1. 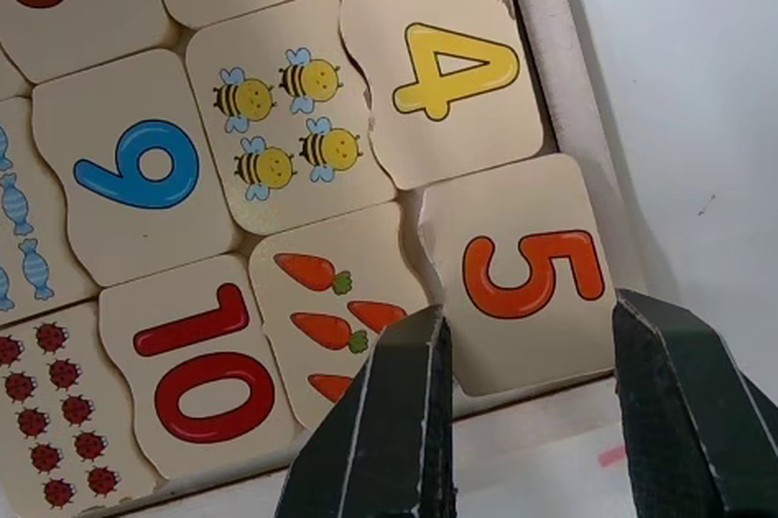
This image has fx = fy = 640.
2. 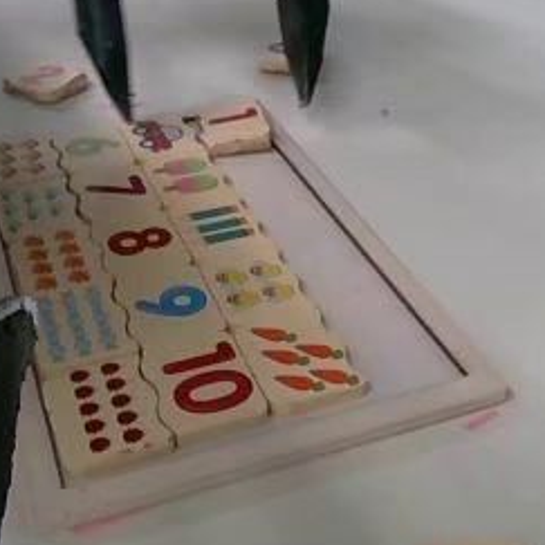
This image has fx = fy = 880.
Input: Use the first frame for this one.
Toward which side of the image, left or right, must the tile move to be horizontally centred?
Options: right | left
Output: left
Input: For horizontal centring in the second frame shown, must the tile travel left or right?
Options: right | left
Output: right
